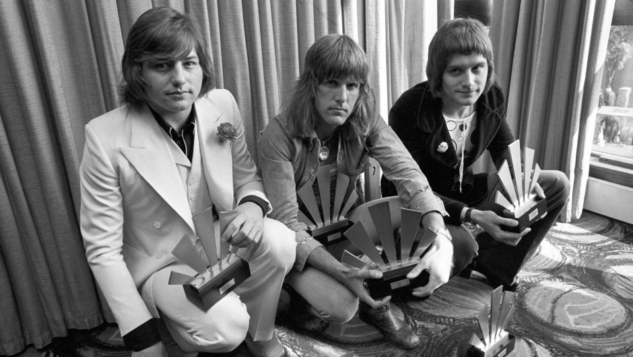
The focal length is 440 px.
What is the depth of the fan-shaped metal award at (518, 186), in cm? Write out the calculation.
Opposite edges: (511, 143), (524, 231)
True span: about 26.5 cm
Span in the image = sqrt((524 - 511)^2 + (231 - 143)^2) = 89 px
Distance = focal length * true span / span in the image = 440 * 26.5 / 89 = 131.0 cm
